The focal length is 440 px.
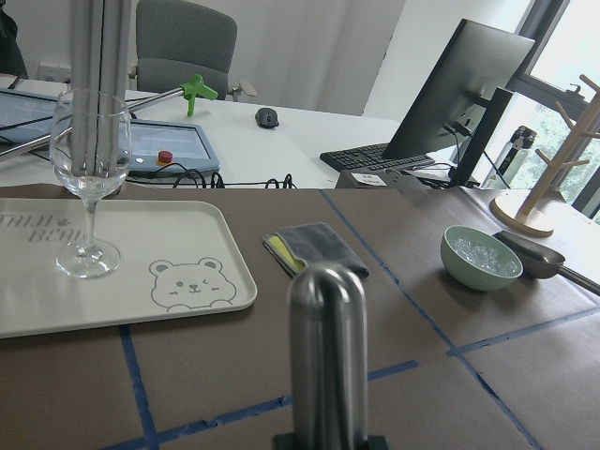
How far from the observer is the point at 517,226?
981mm

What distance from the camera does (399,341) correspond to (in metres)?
0.562

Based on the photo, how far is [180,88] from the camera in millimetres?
1162

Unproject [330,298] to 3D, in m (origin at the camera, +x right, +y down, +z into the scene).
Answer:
(0.008, 0.020, 0.121)

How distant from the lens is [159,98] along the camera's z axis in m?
1.088

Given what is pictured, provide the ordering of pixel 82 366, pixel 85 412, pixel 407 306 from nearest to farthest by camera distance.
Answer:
pixel 85 412 < pixel 82 366 < pixel 407 306

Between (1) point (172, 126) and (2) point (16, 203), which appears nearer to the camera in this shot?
(2) point (16, 203)

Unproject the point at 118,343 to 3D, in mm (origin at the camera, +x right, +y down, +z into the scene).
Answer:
(-184, 117, 441)

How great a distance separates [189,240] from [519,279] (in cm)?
58.4

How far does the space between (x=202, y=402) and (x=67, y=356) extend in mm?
135

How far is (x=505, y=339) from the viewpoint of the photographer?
63.0 cm

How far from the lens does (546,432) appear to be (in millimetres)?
507

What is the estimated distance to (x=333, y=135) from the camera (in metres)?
1.443

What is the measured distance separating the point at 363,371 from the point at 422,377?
0.438 metres

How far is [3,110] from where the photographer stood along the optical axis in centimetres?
91.6

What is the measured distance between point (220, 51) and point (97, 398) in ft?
6.565

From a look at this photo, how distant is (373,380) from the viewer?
498 mm

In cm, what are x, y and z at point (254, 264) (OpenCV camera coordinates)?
(-6.4, 5.2, 60.6)

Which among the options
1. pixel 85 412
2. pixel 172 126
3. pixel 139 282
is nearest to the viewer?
pixel 85 412

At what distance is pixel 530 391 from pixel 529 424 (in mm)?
57

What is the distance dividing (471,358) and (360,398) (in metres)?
0.512

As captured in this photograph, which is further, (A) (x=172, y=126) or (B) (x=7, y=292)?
(A) (x=172, y=126)

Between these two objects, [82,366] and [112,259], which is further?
[112,259]
